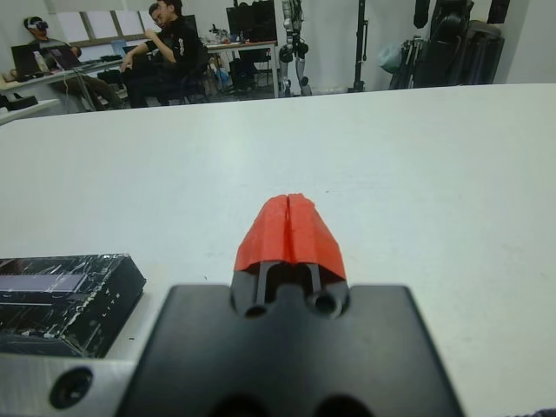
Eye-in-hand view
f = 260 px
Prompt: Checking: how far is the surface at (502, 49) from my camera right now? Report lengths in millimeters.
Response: 2001

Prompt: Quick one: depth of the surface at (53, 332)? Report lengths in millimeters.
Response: 115

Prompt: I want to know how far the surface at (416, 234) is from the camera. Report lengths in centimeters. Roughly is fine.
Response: 19

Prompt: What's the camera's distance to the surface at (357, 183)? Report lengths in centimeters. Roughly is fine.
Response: 26

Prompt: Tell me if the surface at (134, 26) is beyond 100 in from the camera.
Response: yes

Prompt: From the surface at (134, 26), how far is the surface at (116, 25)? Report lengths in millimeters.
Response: 210

